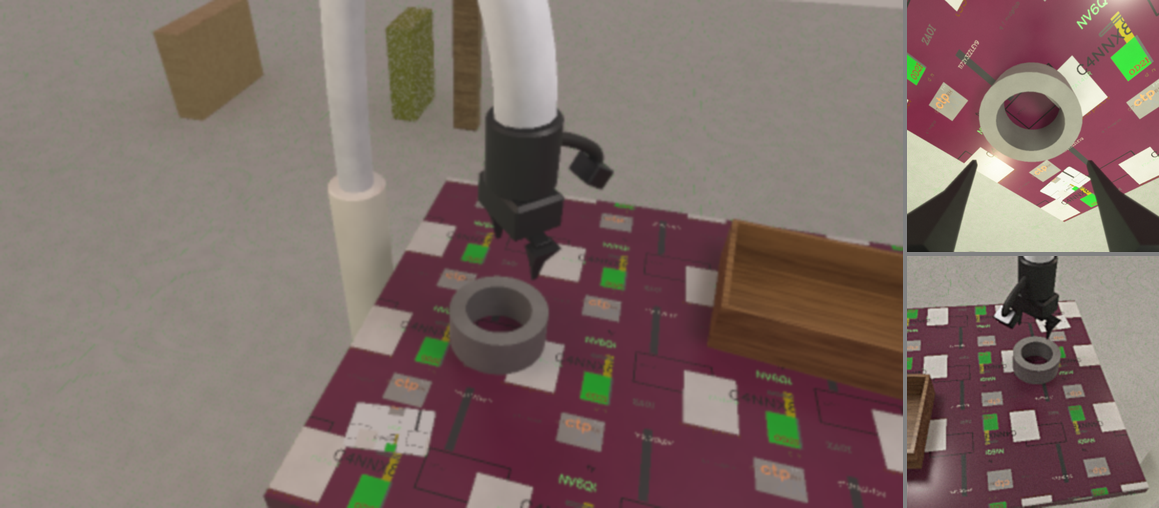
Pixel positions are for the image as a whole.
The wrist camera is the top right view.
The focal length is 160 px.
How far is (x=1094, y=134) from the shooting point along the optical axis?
0.773 ft

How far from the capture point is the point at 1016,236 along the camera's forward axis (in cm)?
219.0

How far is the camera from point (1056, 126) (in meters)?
0.20

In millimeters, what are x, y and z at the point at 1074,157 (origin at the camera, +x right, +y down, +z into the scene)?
(68, 53, 261)

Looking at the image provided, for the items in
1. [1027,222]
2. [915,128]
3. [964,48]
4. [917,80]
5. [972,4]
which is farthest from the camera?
[1027,222]

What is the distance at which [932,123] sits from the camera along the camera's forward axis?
23.4cm

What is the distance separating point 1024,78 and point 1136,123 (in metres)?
0.18

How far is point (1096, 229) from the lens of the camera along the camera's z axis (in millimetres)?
2028

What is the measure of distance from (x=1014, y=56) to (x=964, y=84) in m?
0.07

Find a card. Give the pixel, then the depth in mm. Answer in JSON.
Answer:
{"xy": [1065, 184], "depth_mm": 295}

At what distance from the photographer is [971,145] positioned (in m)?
0.25

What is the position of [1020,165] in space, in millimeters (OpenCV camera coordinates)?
(-22, 69, 275)

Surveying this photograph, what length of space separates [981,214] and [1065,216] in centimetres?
192.8

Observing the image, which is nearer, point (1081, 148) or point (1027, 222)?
point (1081, 148)

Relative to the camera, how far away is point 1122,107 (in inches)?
8.32

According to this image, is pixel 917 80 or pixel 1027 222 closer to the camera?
pixel 917 80

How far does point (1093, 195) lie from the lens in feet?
1.02

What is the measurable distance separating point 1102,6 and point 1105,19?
0.037 ft
